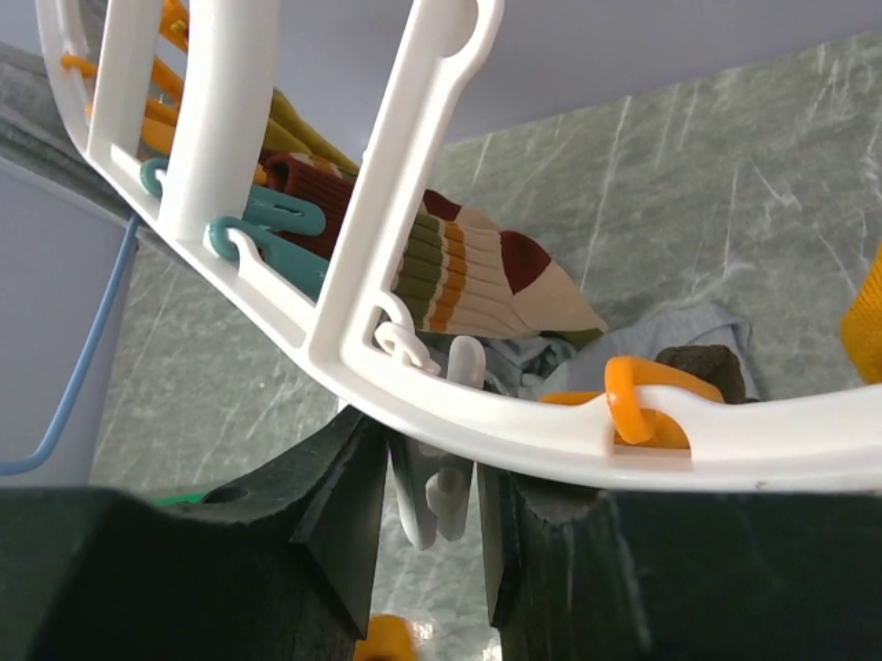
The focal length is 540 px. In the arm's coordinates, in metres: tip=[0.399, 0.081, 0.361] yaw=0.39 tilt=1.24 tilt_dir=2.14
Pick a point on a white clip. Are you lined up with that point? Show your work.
White clip: at (433, 478)
Going straight down, the gripper lands at: (432, 394)
Gap right in the picture: about 0.008 m
Gap up in the picture: about -0.024 m
Picture right, in the arm's axes = (cos(yaw), sin(yaw)) = (cos(0.39), sin(0.39)) = (0.925, 0.380)
Picture up, in the arm's axes = (-sin(yaw), cos(yaw)) = (-0.380, 0.925)
Move = gap right * picture right + gap up * picture up = 0.008 * (0.925, 0.380) + (-0.024) * (-0.380, 0.925) = (0.017, -0.019) m
Target = tip + move = (0.399, 0.081) + (0.017, -0.019) = (0.416, 0.062) m
Length of the move = sqrt(0.017^2 + (-0.019)^2) = 0.025 m
Lined up (within 0.02 m)? 0.025 >= 0.02, so no
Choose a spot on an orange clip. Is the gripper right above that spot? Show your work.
Orange clip: at (644, 427)
Going straight down, the gripper lands at: (432, 394)
Gap right in the picture: about 0.063 m
Gap up in the picture: about -0.020 m
Picture right, in the arm's axes = (cos(yaw), sin(yaw)) = (cos(0.39), sin(0.39)) = (0.925, 0.380)
Picture up, in the arm's axes = (-sin(yaw), cos(yaw)) = (-0.380, 0.925)
Move = gap right * picture right + gap up * picture up = 0.063 * (0.925, 0.380) + (-0.020) * (-0.380, 0.925) = (0.066, 0.005) m
Target = tip + move = (0.399, 0.081) + (0.066, 0.005) = (0.465, 0.086) m
Length of the move = sqrt(0.066^2 + 0.005^2) = 0.066 m
Lined up (within 0.02 m)? 0.066 >= 0.02, so no
